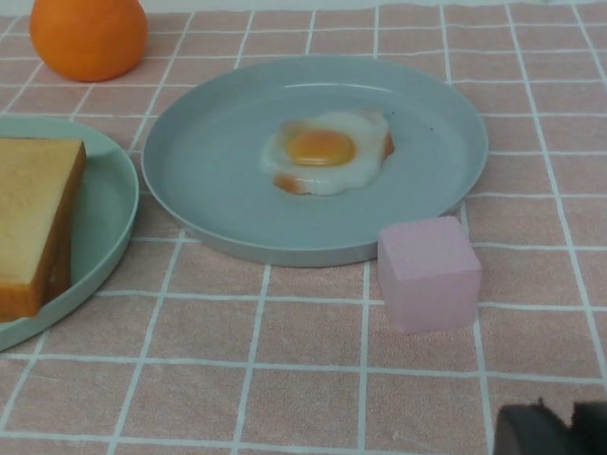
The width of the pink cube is 44 mm.
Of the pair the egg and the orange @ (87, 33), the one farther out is the orange.
